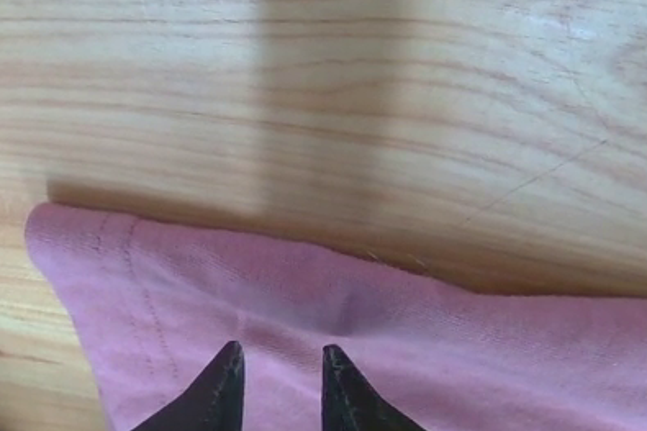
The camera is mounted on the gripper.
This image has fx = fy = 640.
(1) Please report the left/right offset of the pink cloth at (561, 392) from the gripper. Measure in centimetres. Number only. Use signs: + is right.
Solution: 6.3
